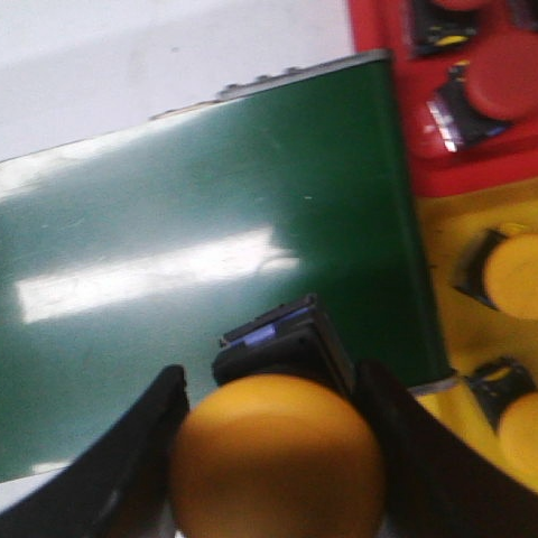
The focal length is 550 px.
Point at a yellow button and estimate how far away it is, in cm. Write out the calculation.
Pixel: (532, 269)
Endpoints: (531, 233), (531, 318)
Span in the image = 318 - 233 = 85 px
Real span ≈ 3.7 cm
Depth = focal length * real span / span in the image = 550 * 3.7 / 85 = 23.9 cm
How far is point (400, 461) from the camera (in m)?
0.081
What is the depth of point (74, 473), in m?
0.075
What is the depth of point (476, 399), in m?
0.290
